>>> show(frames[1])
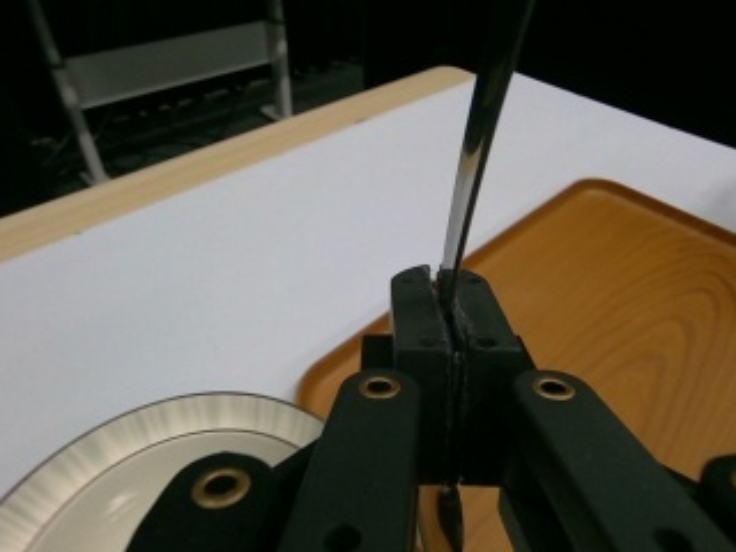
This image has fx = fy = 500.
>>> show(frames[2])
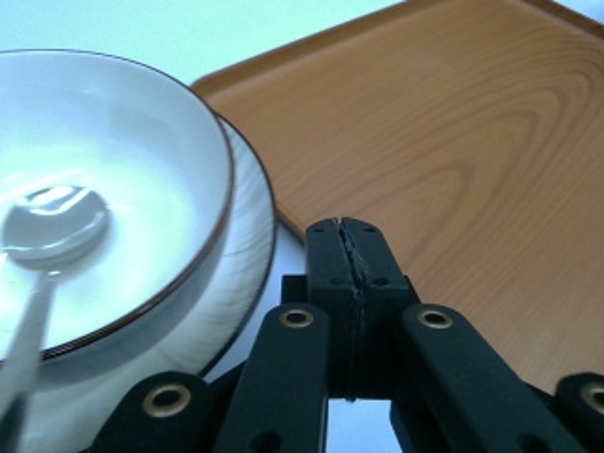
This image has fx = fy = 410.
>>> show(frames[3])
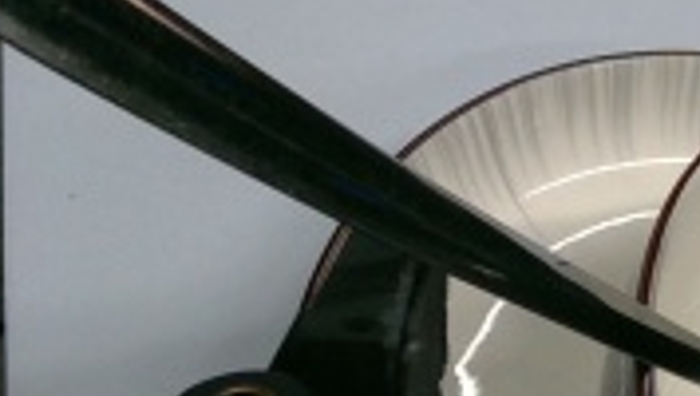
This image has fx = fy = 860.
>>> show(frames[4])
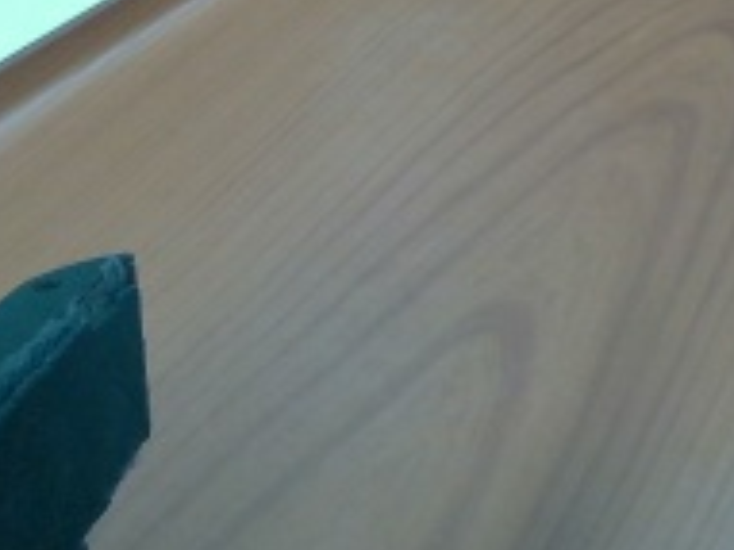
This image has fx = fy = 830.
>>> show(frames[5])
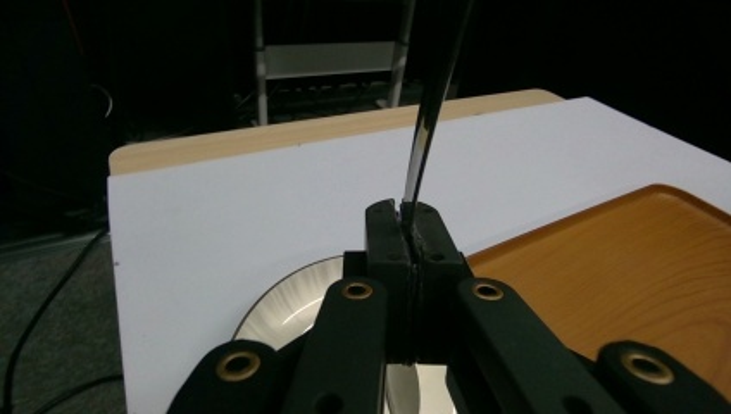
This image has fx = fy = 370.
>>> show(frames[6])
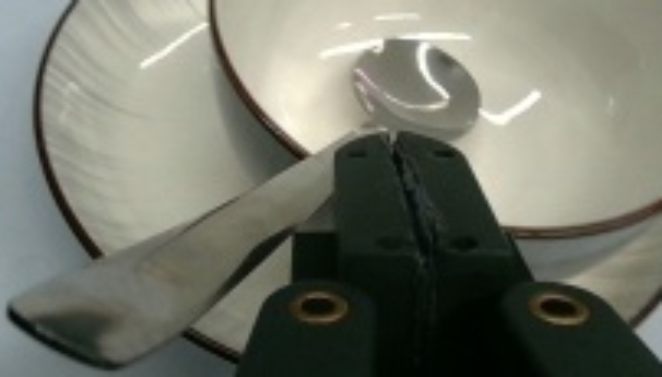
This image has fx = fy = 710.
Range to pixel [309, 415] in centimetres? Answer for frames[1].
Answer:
~25.4 cm.
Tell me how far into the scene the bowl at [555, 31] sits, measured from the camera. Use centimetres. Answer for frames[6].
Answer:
~18.7 cm.
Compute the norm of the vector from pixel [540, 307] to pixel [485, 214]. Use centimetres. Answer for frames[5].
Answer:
~11.8 cm.
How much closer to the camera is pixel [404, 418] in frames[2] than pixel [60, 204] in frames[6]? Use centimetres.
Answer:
9.1 cm.
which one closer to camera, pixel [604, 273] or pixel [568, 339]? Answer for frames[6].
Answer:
Pixel [568, 339].
